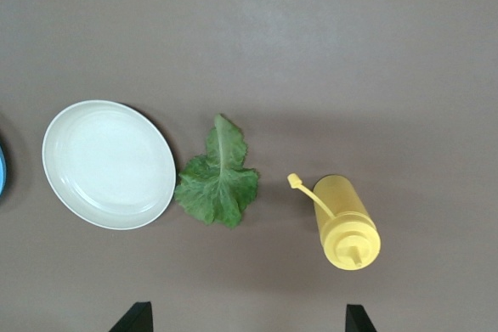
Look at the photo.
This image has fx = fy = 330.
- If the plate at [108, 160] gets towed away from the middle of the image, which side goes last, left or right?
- Right.
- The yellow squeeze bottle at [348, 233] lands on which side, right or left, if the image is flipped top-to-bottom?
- Right.
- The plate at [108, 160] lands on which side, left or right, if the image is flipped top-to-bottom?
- Left.
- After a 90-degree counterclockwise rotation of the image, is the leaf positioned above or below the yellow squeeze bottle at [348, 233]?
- Below.
